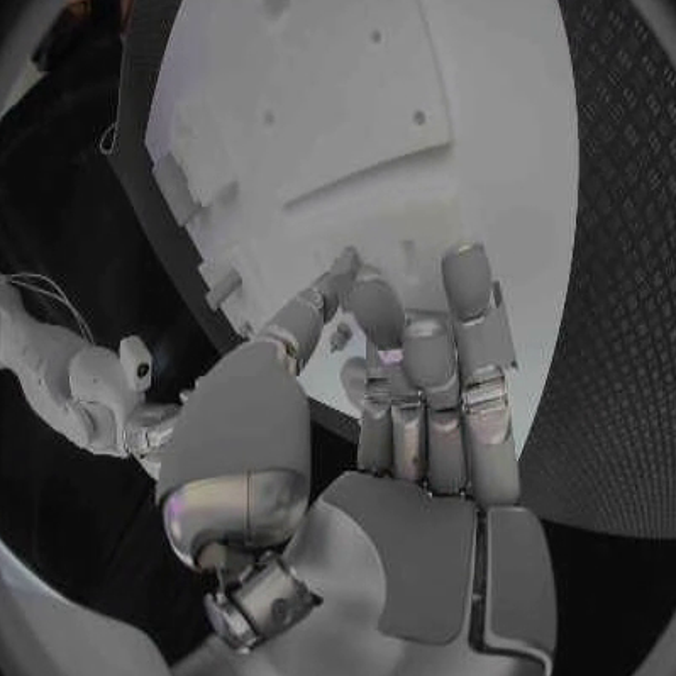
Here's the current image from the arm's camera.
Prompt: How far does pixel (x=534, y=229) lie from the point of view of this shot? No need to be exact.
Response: 0.07 m

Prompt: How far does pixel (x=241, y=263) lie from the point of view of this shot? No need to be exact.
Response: 0.21 m

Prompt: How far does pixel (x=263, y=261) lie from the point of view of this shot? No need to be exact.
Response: 0.20 m

